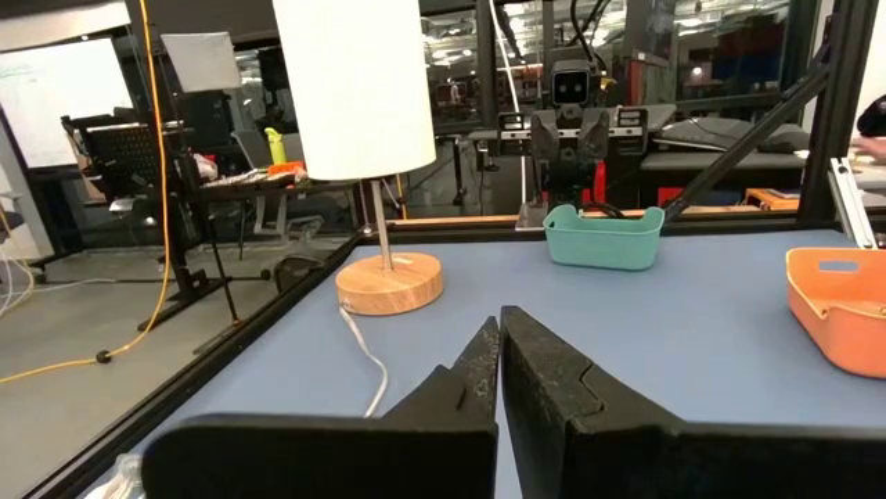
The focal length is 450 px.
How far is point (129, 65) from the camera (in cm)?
366.6
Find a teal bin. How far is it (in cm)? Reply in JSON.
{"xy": [607, 243], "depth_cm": 60.3}
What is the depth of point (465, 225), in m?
0.846
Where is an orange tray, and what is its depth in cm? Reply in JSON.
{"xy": [835, 275], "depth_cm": 46.0}
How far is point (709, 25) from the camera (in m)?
3.406
